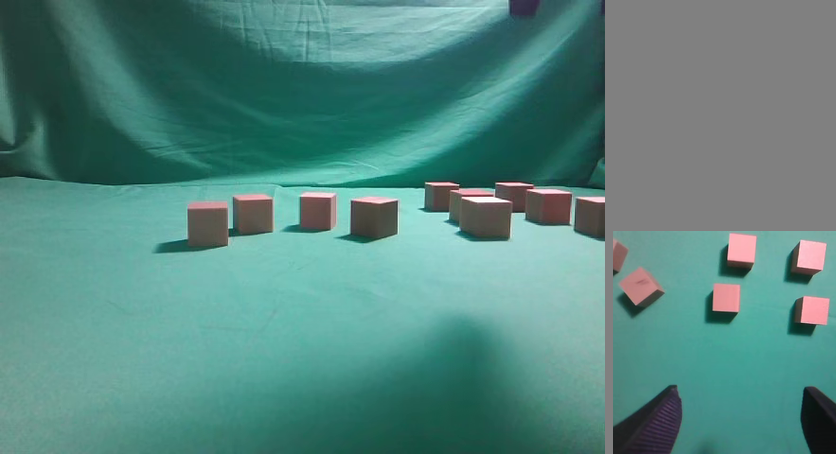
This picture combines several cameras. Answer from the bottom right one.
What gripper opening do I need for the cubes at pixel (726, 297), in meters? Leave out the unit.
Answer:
0.030
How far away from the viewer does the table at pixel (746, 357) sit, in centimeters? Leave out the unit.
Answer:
28.4
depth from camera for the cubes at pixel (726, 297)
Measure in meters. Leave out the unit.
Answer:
0.252
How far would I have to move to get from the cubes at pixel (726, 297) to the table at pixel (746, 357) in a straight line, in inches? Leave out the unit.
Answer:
3.1
